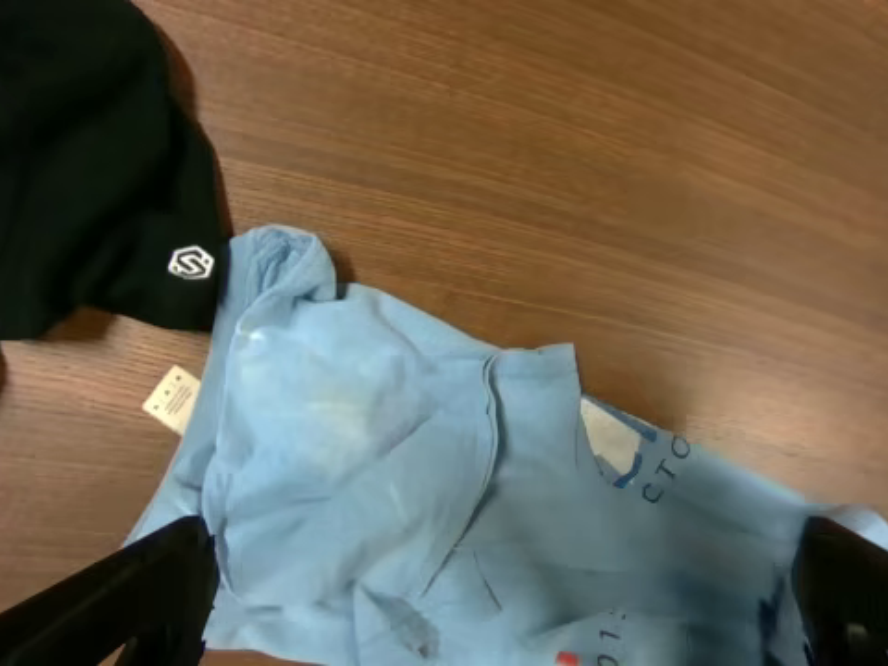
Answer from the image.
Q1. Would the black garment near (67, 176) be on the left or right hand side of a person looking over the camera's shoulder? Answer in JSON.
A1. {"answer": "left"}

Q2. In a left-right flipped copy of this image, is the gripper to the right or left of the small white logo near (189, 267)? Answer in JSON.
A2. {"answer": "left"}

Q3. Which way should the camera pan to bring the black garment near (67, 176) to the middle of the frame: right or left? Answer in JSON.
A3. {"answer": "left"}

